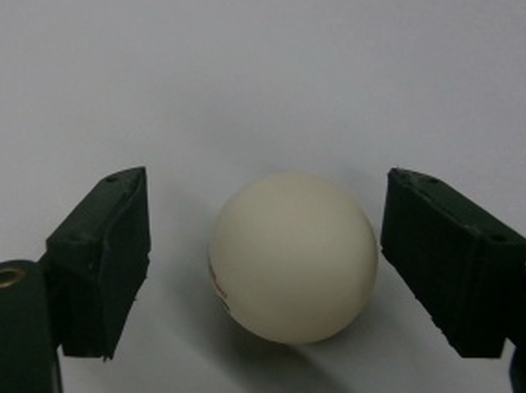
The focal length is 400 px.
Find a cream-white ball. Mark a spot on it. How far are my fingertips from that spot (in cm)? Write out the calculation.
Where the fingertips would meet: at (265, 194), depth ≈ 11.2 cm
Cream-white ball: at (294, 259), depth ≈ 8.0 cm
Forward = object depth − fingertip depth = 8.0 − 11.2 = -3.2 cm
Right of the fingertips ≈ 0.3 cm
Down from the fingertips ≈ 1.1 cm
Total distance = √(forward² + right² + down²) = √((-3.2)² + 0.3² + 1.1²) = 3.4 cm
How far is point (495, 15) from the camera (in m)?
0.161
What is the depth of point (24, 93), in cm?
14.2
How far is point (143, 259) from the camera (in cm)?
8.6
